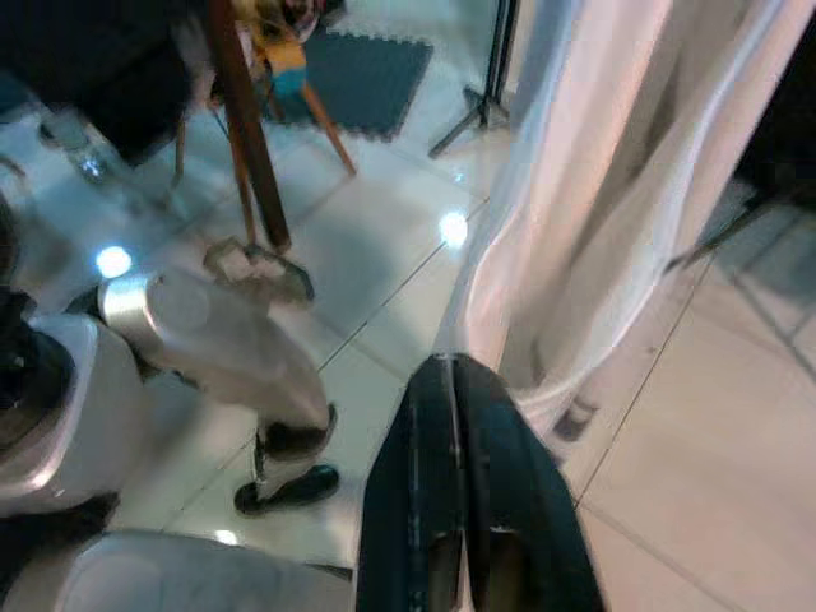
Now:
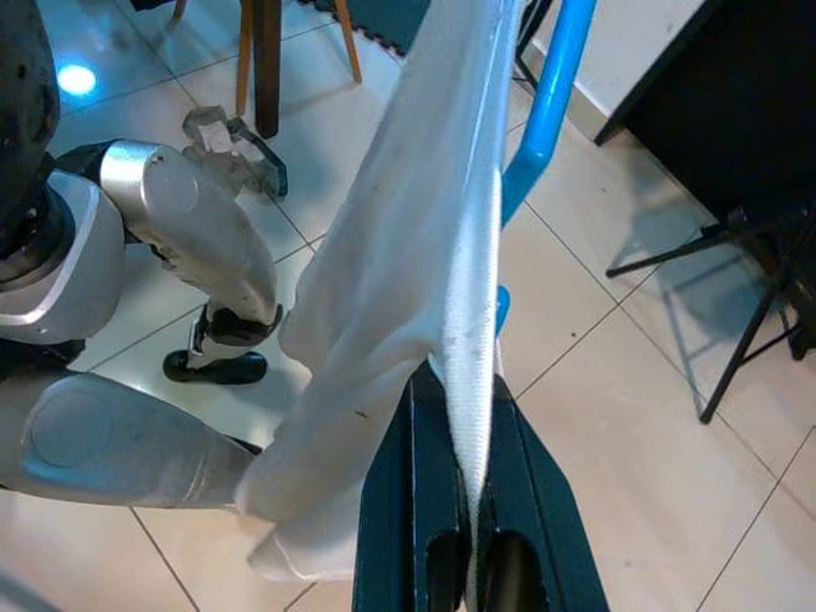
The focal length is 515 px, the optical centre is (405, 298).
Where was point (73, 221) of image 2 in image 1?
[72, 363]
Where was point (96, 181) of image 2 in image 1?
[97, 318]
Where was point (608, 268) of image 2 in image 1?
[662, 271]
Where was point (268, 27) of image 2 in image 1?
[256, 149]
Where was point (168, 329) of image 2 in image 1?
[233, 465]
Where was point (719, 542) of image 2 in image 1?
out of view
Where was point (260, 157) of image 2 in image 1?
[281, 271]
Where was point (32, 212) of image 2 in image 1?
[19, 362]
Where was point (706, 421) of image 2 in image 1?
out of view
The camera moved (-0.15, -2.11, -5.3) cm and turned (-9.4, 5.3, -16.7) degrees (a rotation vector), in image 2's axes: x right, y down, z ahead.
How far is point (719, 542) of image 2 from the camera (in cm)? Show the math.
In image 1: out of view, so can't triangulate
Depth by eye ≈ 90.2 cm
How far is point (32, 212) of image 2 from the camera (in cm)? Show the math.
In image 1: (19, 362)
Lens distortion: small
With the camera's turn undone = (19, 362) rotated by (9.4, -5.3, 16.7) degrees = (-56, 149)
Disparity in x = -56 − 32 = -88 px
Pixels from centre = -56 − 405 = -461 px
Depth = (focal length × move right − pixels from centre × move ahead) ÷ disparity = (515 × (-0.15) − (-461) × (-5.3)) ÷ (-88) = (-77.25 − 2443.3) ÷ (-88) = -2520.55 ÷ (-88) = 28.6 cm
